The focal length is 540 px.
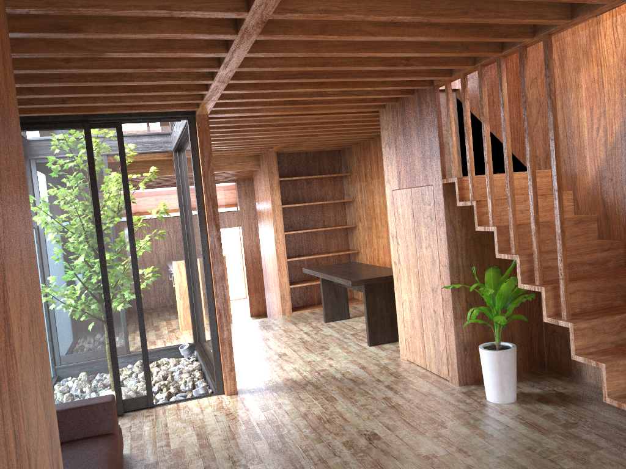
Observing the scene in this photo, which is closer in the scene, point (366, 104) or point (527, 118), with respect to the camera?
point (527, 118)

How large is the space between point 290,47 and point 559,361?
3.18m

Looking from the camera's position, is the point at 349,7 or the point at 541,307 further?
the point at 541,307

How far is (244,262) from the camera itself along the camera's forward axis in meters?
10.0

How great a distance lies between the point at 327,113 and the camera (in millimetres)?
4915

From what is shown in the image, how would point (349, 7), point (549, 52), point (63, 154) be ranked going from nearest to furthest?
point (349, 7)
point (549, 52)
point (63, 154)

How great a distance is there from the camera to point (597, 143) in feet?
12.1

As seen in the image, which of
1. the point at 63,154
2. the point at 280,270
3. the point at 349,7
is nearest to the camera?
the point at 349,7

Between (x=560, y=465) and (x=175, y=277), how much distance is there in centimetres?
539

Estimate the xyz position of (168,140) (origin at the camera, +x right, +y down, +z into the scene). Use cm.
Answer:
(-178, -112, 627)

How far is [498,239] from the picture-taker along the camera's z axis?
3521 mm

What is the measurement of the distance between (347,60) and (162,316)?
6.26m

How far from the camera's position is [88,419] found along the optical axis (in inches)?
121

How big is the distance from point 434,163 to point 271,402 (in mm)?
2233

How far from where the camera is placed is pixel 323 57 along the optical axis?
321cm

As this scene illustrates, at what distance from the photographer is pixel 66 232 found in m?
4.07

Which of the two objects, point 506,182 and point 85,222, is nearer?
point 506,182

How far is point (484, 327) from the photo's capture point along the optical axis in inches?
166

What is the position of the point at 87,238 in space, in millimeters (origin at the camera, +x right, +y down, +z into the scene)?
(-1784, 6, 4118)

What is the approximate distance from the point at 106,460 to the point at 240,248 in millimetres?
9487

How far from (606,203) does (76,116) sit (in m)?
3.84

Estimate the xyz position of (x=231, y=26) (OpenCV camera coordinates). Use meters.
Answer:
(-0.41, -0.97, 2.48)

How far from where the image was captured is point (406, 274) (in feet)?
15.7
